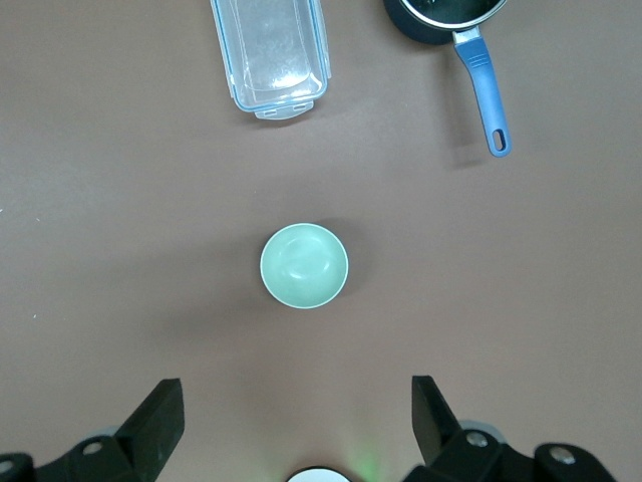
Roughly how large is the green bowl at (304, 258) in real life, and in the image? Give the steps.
Actual size ~ 13.6 cm
Opposite edges: (260, 266), (347, 266)
Size in the image = 347 - 260 = 87 px
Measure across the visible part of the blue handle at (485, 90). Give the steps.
Actual size ~ 16.2 cm
Opposite edges: (468, 40), (507, 154)
Size in the image = sqrt((507 - 468)**2 + (154 - 40)**2) = 120 px
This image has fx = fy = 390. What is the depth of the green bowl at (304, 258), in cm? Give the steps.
Depth = focal length * actual size / size in the image = 390 * 13.6 / 87 = 61.0 cm
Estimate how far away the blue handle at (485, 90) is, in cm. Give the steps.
Depth = focal length * actual size / size in the image = 390 * 16.2 / 120 = 52.6 cm
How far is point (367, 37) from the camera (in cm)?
58.0
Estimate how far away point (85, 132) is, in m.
0.602
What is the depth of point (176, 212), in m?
0.626
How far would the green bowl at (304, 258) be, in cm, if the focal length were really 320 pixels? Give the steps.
Depth = focal length * actual size / size in the image = 320 * 13.6 / 87 = 50.0 cm
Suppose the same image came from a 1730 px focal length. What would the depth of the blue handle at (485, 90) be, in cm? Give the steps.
Depth = focal length * actual size / size in the image = 1730 * 16.2 / 120 = 233.6 cm
